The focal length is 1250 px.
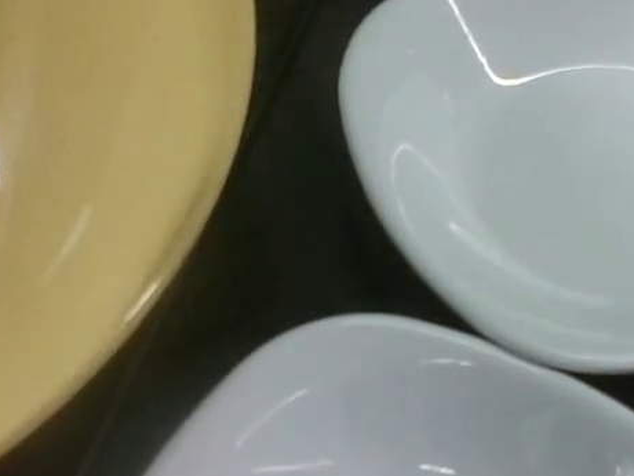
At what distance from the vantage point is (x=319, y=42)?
14.59 inches

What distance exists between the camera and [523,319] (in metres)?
0.28

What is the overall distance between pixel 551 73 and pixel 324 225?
0.254ft

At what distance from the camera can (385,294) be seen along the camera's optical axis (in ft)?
1.06

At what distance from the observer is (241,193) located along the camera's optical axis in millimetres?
343

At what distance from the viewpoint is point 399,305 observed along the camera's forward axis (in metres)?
0.32

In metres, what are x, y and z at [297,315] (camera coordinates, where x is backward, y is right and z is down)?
(-0.321, -0.005, 0.020)

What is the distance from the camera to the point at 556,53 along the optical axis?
1.138 ft

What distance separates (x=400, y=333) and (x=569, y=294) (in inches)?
2.16

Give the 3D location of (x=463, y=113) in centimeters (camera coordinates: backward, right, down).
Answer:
(-33.6, 4.0, -3.4)

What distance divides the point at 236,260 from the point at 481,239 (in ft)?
0.21

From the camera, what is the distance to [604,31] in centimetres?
34.6

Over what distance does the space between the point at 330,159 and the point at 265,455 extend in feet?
0.33

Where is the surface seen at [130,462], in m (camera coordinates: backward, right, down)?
(-0.302, -0.044, 0.054)

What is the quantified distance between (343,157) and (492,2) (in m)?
0.06

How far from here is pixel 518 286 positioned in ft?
1.00

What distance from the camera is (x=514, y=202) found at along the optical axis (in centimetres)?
32.7

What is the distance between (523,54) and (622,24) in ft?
0.10
